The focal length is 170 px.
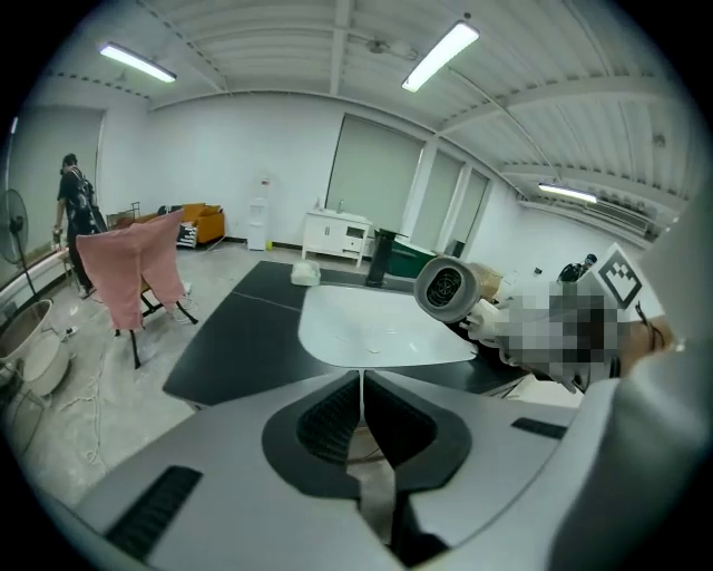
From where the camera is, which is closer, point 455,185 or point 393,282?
point 393,282

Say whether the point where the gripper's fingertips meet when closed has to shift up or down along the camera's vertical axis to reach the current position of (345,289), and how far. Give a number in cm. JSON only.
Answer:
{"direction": "up", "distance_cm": 5.0}

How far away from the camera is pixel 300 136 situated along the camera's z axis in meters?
2.14

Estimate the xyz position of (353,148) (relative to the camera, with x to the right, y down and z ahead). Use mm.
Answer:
(-107, -2465, 2478)

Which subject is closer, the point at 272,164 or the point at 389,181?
the point at 272,164

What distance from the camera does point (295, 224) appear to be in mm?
2806

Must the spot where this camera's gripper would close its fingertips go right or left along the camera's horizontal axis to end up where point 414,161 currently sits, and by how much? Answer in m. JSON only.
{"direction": "right", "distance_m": 1.059}

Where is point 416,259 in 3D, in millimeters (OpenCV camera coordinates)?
(978, -506, 2824)

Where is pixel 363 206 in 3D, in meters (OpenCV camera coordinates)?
(0.075, -1.546, 3.010)

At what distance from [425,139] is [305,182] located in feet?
7.72

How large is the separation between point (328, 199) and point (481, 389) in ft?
10.68

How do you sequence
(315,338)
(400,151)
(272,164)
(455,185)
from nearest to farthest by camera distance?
(315,338), (272,164), (400,151), (455,185)

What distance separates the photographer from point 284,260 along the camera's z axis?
2466mm

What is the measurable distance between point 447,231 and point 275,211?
11.373ft

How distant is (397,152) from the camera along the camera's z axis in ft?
8.54

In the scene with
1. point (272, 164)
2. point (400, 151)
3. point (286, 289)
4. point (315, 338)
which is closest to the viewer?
point (315, 338)

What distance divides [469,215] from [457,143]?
1.68 metres

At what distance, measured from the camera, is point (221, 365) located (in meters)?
0.20

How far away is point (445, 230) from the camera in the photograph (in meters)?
3.40

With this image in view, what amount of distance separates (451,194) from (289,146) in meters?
3.31

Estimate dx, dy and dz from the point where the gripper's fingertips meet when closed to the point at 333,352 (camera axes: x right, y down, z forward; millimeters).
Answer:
(-55, 63, 181)

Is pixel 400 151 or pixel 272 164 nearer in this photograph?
pixel 272 164

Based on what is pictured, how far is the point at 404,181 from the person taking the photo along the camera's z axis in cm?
289.6

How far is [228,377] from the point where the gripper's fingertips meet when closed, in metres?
0.22

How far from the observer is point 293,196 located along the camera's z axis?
258.8cm

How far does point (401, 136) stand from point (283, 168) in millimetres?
2217

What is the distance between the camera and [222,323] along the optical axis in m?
0.26
